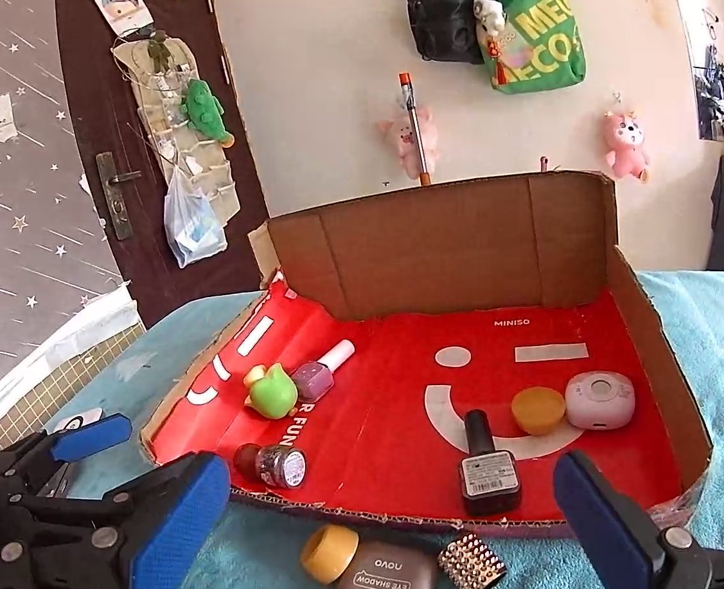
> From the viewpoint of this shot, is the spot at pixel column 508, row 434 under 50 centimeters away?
yep
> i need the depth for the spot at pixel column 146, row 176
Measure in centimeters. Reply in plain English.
The spot at pixel column 146, row 176 is at a depth of 103.3 centimeters.
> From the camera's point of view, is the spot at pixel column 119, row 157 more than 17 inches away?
yep
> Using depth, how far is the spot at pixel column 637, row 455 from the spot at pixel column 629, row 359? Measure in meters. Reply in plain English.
Straight-line distance, the spot at pixel column 637, row 455 to the spot at pixel column 629, row 359: 0.085 meters.
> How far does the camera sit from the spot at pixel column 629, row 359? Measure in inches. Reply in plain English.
The spot at pixel column 629, row 359 lies at roughly 9.5 inches from the camera.
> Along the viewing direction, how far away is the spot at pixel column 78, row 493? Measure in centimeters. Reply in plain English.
The distance between the lens and the spot at pixel column 78, row 493 is 28.6 centimeters.
